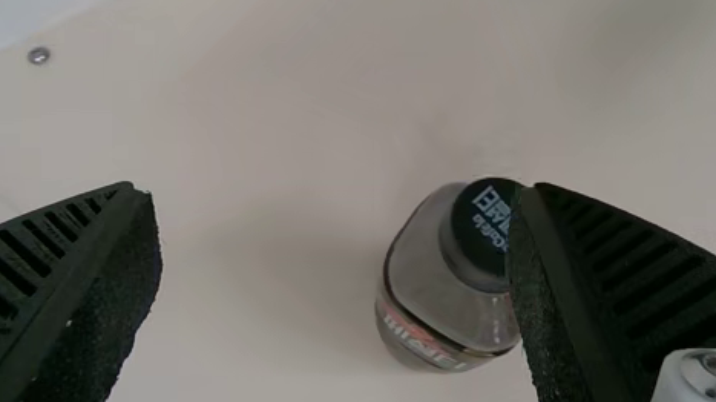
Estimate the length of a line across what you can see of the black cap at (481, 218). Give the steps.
Physical size ≈ 3.2 cm
Edge pixels: (473, 262), (490, 178)
Size in pixels = √((490 - 473)² + (262 - 178)²) = 86 px
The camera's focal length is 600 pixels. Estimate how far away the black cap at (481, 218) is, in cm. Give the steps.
Depth = focal length × physical size / size in pixels = 600 × 3.2 / 86 = 22.3 cm
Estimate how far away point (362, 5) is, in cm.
46.2
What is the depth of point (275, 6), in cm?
45.5
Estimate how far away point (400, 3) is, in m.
0.466
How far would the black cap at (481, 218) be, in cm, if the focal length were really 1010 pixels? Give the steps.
Depth = focal length × physical size / size in pixels = 1010 × 3.2 / 86 = 37.6 cm
